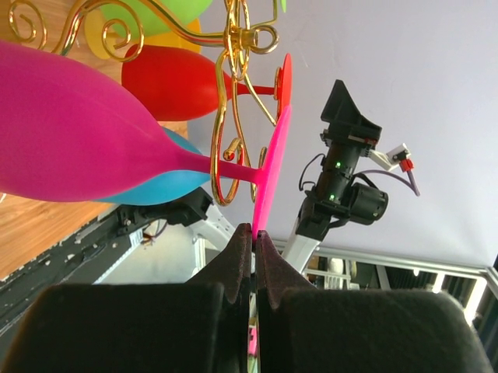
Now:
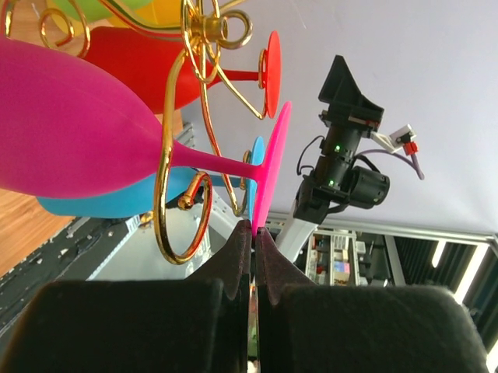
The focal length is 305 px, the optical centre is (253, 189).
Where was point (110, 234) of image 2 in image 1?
[114, 245]
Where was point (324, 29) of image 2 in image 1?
[324, 68]
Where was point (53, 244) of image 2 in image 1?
[61, 247]
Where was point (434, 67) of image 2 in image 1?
[423, 105]
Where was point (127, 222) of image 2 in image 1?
[130, 236]
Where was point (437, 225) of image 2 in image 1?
[430, 257]
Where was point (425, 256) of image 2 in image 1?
hidden
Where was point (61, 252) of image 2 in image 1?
[68, 257]
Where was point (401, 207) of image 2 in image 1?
[395, 237]
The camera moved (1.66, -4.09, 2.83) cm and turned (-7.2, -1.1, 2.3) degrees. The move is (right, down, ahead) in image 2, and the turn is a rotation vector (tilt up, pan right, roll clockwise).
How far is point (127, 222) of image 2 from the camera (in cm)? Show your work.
In image 1: (130, 236)
Lens distortion: small
Corrected for the turn = (130, 236) rotated by (7.2, 1.1, -2.3) degrees = (139, 202)
Shift in y = 202 - 222 = -20 px
Pixels from centre = 202 - 189 = 13 px
Depth = (focal length * move down - pixels from centre * move ahead) / shift = (305 * (-4.09) - 13 * 2.83) / (-20) = (-1247.45 - 36.79) / (-20) = -1284.24 / (-20) = 64.2 cm
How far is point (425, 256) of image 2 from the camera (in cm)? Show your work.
In image 1: hidden, so can't triangulate
Estimated depth ~ 393.1 cm
